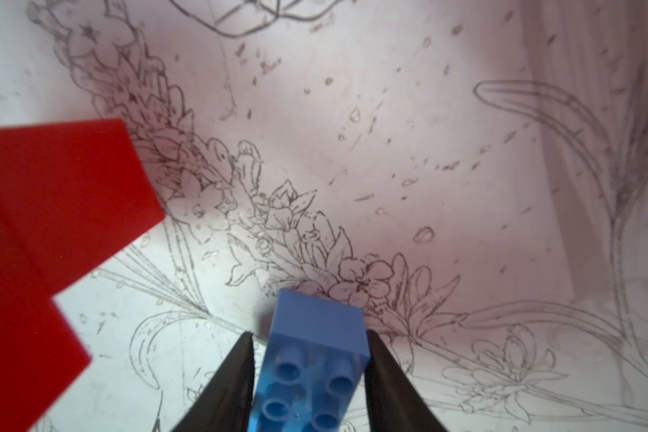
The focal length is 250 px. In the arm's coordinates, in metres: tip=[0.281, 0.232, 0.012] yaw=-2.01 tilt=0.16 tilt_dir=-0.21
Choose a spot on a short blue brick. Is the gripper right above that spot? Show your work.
Short blue brick: at (315, 361)
Where the gripper would land: (310, 347)
Offset right in the picture ≈ 0.003 m
Offset up in the picture ≈ 0.013 m (as if seen from straight overhead; perspective puts the point's pixel below the landing spot)
Picture right, in the arm's axes = (cos(yaw), sin(yaw)) = (cos(-2.01), sin(-2.01)) = (-0.425, -0.905)
Picture up, in the arm's axes = (-sin(yaw), cos(yaw)) = (0.905, -0.425)
Move = offset right × picture right + offset up × picture up = 0.003 × (-0.425, -0.905) + 0.013 × (0.905, -0.425) = (0.010, -0.008) m
New position = tip + move = (0.281, 0.232) + (0.010, -0.008) = (0.291, 0.224) m
Length of the move = √(0.010² + (-0.008)²) = 0.013 m
Lined up (within 0.02 m)? 0.013 < 0.02, so yes
